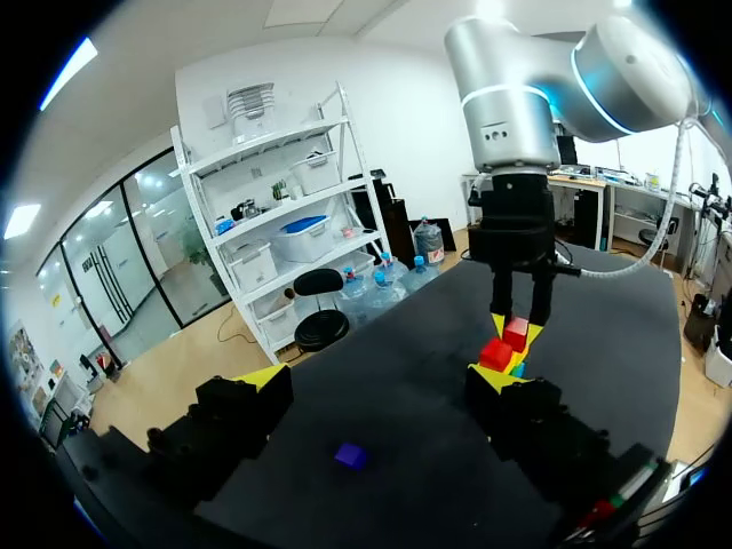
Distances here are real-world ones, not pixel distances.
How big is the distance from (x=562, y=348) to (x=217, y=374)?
218.6 centimetres

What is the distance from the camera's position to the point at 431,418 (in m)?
0.31

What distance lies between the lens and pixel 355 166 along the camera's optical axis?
1.95m

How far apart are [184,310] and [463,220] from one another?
382.4cm

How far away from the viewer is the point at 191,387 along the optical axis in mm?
1456

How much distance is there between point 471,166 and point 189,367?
3887 millimetres

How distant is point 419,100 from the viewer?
200.9cm

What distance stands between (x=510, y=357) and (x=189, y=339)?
122.57 inches

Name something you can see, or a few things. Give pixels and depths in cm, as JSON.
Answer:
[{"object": "purple cube", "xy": [352, 454], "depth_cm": 25.5}]

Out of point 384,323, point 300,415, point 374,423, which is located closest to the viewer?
point 374,423

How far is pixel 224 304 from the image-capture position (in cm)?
272.4

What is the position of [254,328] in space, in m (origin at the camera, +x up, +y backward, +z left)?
(-0.326, -1.420, 0.808)

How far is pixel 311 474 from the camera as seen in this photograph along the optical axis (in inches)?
10.04

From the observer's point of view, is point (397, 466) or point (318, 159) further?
point (318, 159)

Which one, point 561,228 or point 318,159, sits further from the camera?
point 561,228

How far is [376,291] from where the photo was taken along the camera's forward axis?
1.41 meters

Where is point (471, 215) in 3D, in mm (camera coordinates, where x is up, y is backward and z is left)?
(820, -2854, -1217)

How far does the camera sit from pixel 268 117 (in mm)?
1125
